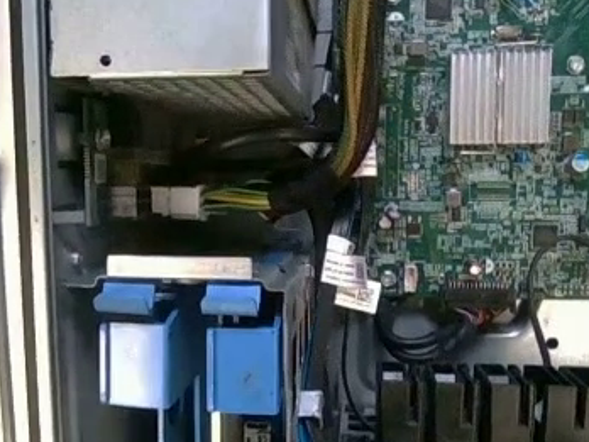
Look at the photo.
**Question:** camera to the spot at (376, 324) distance pls
Answer in centimetres. Answer in a sentence.
**Answer:** The estimated depth of the spot at (376, 324) from the camera is 32 centimeters.

**Question:** camera to the spot at (159, 14) distance pls
Answer in centimetres. Answer in a sentence.
**Answer:** The depth of the spot at (159, 14) is 18 centimeters.

**Question:** The spot at (215, 185) vs the spot at (41, 273): is the first one nearer the camera?
**Answer:** No

**Question:** What is the depth value of the spot at (489, 361) (centimetres)? Answer in a sentence.
**Answer:** From where the picture was taken, the spot at (489, 361) is about 33 centimeters away.

**Question:** i need the depth for the spot at (2, 222)
Answer in centimetres. Answer in a sentence.
**Answer:** The camera sees the spot at (2, 222) at a depth of 36 centimeters.

**Question:** what is distance between the spot at (478, 171) and the spot at (215, 185)
Answer in centimetres. Answer in a sentence.
**Answer:** The distance from the spot at (478, 171) to the spot at (215, 185) is 13 centimeters.

